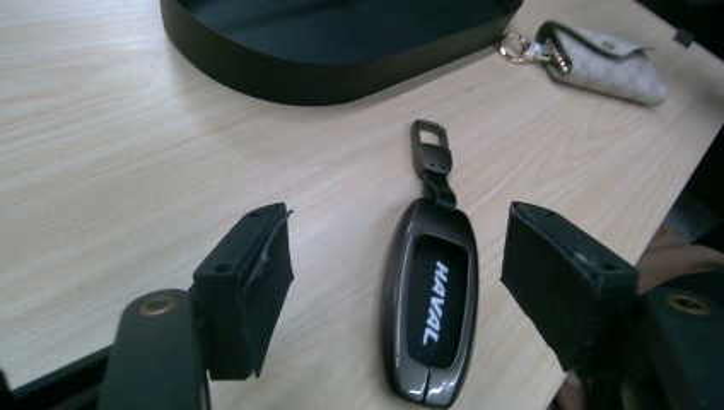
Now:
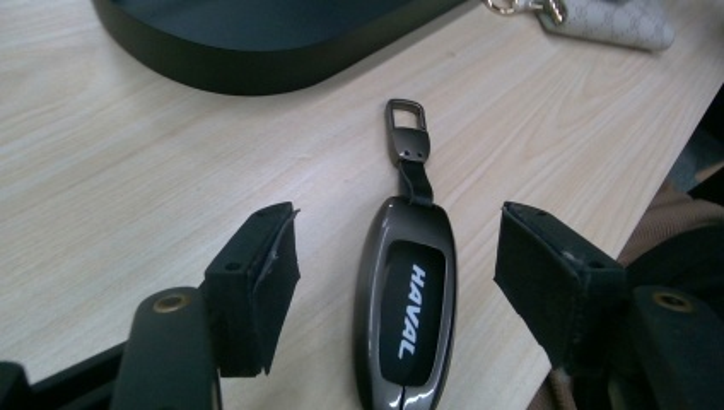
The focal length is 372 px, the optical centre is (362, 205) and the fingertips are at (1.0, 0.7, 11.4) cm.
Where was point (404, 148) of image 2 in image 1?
[429, 160]
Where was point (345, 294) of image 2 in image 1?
[372, 283]
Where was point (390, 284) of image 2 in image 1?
[416, 276]
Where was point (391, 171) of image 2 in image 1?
[416, 181]
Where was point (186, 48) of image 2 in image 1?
[235, 51]
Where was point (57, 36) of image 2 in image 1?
[129, 41]
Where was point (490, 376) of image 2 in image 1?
[509, 376]
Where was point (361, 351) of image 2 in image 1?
[388, 333]
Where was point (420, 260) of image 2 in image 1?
[444, 257]
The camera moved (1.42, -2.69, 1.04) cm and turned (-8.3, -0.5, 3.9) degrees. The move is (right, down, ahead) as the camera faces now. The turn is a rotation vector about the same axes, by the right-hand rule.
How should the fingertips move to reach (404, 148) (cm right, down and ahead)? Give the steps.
Match in image 1: (429, 160)
Lens distortion: small
Corrected for the turn = (429, 160) rotated by (8.3, 0.5, -3.9) degrees = (429, 99)
Parallax in y = 99 - 148 = -49 px
Pixels from centre = 99 - 205 = -106 px
Depth = (focal length * move down - pixels from centre * move ahead) / parallax = (372 * (-2.69) - (-106) * 1.04) / (-49) = (-1000.68 - (-110.24)) / (-49) = -890.44 / (-49) = 18.2 cm
Right of the camera = (x - centre x) * depth / focal length = (404 - 362) * 18.2 / 372 = 2.1 cm
Down from the camera = (y - centre y) * depth / focal length = (148 - 205) * 18.2 / 372 = -2.8 cm
From the fingertips = (right, down, depth) - fingertips = (2.1, -2.8, 18.2) - (1.0, 0.7, 11.4) = (1.1, -3.5, 6.8) cm
Would closing now pinch that exact spot? no
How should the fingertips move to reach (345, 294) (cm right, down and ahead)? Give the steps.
Match in image 1: (372, 283)
Lens distortion: small
Corrected for the turn = (372, 283) rotated by (8.3, 0.5, -3.9) degrees = (378, 227)
Parallax in y = 227 - 294 = -67 px
Pixels from centre = 227 - 205 = 22 px
Depth = (focal length * move down - pixels from centre * move ahead) / parallax = (372 * (-2.69) - 22 * 1.04) / (-67) = (-1000.68 - 22.88) / (-67) = -1023.56 / (-67) = 15.3 cm
Right of the camera = (x - centre x) * depth / focal length = (345 - 362) * 15.3 / 372 = -0.7 cm
Down from the camera = (y - centre y) * depth / focal length = (294 - 205) * 15.3 / 372 = 3.7 cm
From the fingertips = (right, down, depth) - fingertips = (-0.7, 3.7, 15.3) - (1.0, 0.7, 11.4) = (-1.7, 3.0, 3.9) cm
Would closing now pinch that exact spot? no
